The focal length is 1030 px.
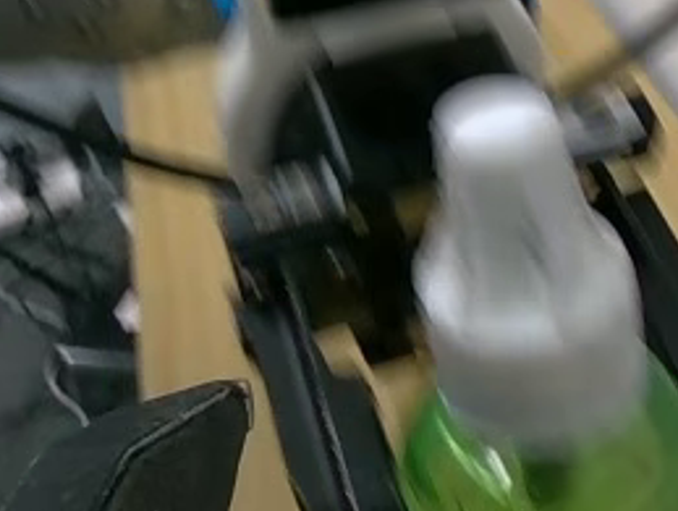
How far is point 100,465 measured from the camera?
81 millimetres

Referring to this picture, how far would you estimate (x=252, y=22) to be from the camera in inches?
7.40

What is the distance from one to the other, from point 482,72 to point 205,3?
0.100 meters

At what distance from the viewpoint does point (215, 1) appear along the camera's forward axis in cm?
25.9

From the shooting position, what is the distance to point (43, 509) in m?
0.077

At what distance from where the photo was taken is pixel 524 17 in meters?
0.186

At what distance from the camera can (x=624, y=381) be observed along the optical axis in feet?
0.427

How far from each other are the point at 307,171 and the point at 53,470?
11.2 cm

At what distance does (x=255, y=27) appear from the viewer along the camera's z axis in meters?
0.188

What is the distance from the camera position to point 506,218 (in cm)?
11.6

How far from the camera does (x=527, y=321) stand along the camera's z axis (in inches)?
4.83

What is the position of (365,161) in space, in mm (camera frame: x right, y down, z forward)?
(5, -15, 173)

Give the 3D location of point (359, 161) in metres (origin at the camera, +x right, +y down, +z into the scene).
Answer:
(0.004, -0.015, 0.173)

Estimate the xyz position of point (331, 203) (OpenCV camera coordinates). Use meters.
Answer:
(-0.001, -0.008, 0.177)
